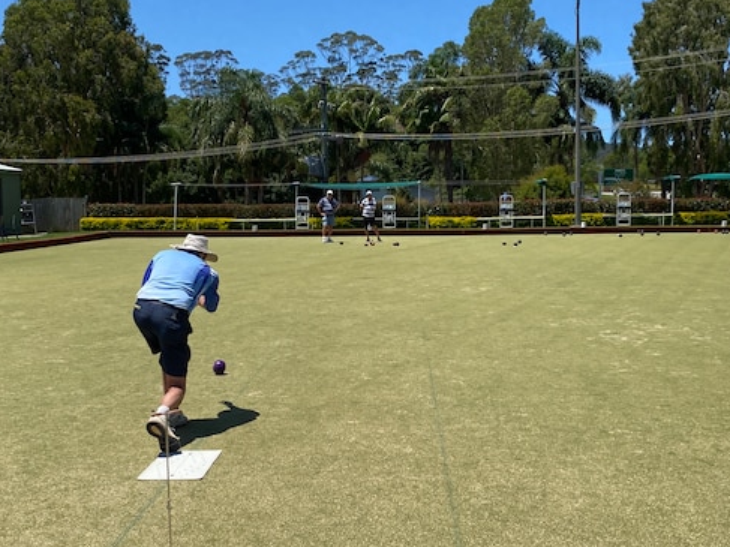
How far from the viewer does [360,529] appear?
3.95 metres

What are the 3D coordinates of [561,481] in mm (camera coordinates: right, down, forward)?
(1098, 1164, 4572)

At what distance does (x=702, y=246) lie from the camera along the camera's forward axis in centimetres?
2431

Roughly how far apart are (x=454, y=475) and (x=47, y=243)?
28191 millimetres

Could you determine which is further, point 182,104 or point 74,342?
point 182,104

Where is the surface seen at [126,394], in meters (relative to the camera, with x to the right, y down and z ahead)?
(-1.95, 1.00, 6.79)

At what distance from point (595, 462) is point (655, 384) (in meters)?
2.24

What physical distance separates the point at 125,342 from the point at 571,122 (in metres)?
46.0

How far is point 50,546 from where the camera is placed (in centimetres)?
382

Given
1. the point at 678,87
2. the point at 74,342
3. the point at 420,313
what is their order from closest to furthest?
the point at 74,342 < the point at 420,313 < the point at 678,87

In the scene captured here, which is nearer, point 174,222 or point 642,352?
point 642,352

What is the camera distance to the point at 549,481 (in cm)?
457

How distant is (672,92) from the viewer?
4828 cm

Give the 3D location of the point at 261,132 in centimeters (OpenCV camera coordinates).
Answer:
(-619, -845, 4983)

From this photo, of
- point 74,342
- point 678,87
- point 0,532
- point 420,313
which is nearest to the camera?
point 0,532

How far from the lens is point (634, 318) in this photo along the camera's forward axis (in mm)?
10301

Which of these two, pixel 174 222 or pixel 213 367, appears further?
pixel 174 222

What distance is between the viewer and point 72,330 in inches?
395

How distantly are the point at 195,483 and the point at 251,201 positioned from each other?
157 feet

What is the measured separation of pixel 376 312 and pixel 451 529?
7316 millimetres

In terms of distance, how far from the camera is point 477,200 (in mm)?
51873

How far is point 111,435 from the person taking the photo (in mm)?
5643

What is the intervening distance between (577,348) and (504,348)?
2.46ft
